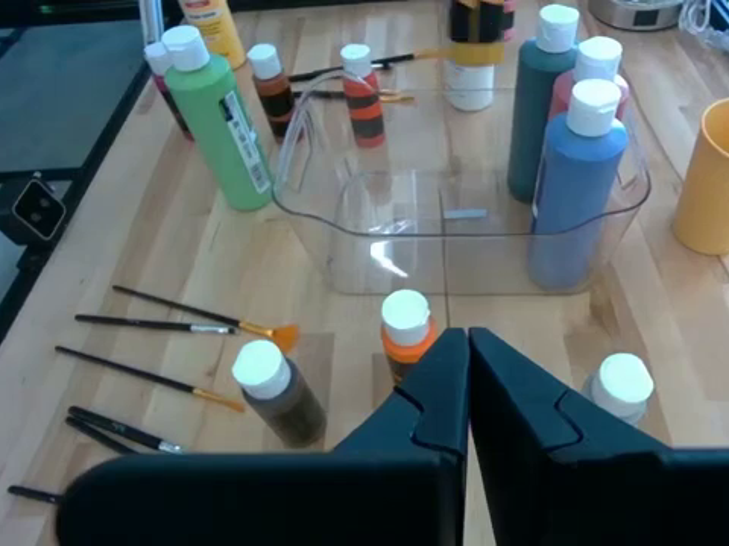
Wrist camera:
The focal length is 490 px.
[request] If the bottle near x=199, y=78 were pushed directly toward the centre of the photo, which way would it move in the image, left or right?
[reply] right
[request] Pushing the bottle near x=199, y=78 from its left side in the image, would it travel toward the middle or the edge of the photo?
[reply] the middle
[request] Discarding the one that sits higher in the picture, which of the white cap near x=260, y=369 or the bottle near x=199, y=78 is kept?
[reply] the white cap
